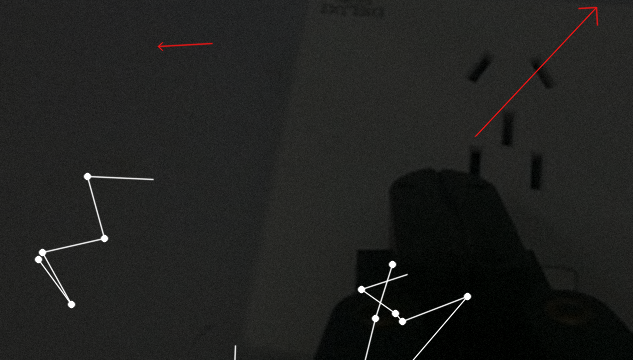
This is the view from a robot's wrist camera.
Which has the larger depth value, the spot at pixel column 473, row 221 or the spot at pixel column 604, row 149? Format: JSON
{"estimate": "spot at pixel column 604, row 149"}
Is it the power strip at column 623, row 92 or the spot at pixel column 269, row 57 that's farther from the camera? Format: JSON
{"estimate": "spot at pixel column 269, row 57"}
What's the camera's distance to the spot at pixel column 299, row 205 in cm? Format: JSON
{"estimate_cm": 12.4}
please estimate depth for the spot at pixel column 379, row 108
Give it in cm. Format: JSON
{"estimate_cm": 12.8}
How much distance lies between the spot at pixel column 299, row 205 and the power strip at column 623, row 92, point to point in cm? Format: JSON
{"estimate_cm": 7.4}
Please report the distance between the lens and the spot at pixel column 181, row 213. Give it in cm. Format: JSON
{"estimate_cm": 15.4}
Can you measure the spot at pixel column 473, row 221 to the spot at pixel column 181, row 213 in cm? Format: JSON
{"estimate_cm": 9.2}
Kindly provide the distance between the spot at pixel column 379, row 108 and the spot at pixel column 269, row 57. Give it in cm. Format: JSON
{"estimate_cm": 5.0}
